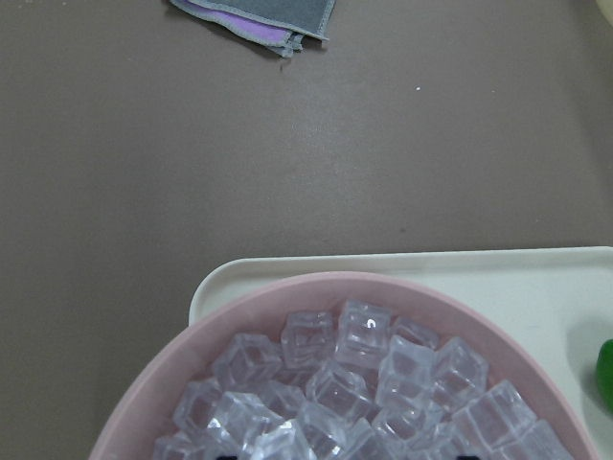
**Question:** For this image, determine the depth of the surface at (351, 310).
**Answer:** 20.7 centimetres.

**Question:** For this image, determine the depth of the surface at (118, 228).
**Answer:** 29.3 centimetres.

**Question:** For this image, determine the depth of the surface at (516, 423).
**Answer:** 18.5 centimetres.

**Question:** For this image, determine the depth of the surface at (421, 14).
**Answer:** 38.2 centimetres.

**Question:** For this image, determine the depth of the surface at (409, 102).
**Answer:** 34.8 centimetres.

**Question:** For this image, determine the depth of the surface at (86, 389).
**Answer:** 25.7 centimetres.

